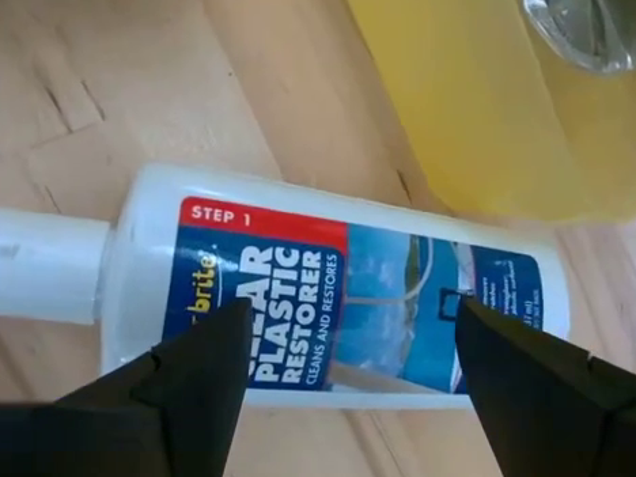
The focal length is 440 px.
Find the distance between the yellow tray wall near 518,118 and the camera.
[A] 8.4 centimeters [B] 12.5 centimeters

B

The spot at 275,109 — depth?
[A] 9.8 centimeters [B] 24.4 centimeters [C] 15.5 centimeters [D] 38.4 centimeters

C

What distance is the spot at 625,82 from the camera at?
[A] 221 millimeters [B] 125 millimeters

A

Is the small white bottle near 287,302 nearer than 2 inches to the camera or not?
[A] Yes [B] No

B

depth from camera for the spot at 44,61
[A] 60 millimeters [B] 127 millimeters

B

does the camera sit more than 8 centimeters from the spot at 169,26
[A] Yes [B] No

A

